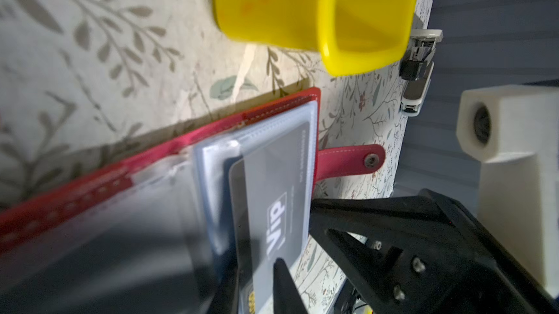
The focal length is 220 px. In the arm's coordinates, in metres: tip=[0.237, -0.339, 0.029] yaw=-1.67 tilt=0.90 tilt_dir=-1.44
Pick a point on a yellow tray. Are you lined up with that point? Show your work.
Yellow tray: pixel (282, 1)
Where the gripper would land if it went straight down: (254, 270)
Offset right in the image ≈ -0.015 m (as if seen from straight overhead; perspective puts the point's pixel right of the landing spot)
Offset up in the image ≈ 0.090 m
Image right, in the arm's axes = (cos(yaw), sin(yaw)) = (cos(-1.67), sin(-1.67)) = (-0.099, -0.995)
Image up, in the arm's axes = (-sin(yaw), cos(yaw)) = (0.995, -0.099)
Move = offset right * image right + offset up * image up = -0.015 * (-0.099, -0.995) + 0.090 * (0.995, -0.099) = (0.091, 0.006) m
Goal = tip + move = (0.237, -0.339) + (0.091, 0.006) = (0.328, -0.333) m
Length of the move = sqrt(0.091^2 + 0.006^2) = 0.091 m
Lined up (within 0.02 m)? 0.091 >= 0.02, so no
